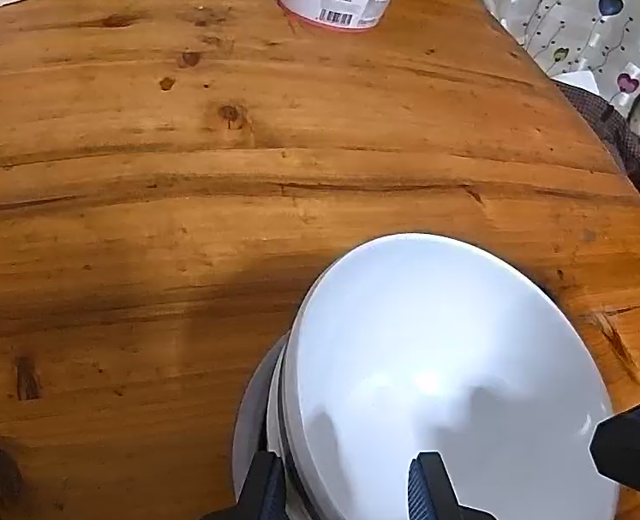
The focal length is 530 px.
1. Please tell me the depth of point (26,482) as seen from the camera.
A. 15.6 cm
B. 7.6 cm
A
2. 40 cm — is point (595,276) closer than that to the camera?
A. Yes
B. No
A
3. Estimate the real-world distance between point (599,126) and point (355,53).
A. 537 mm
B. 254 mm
A
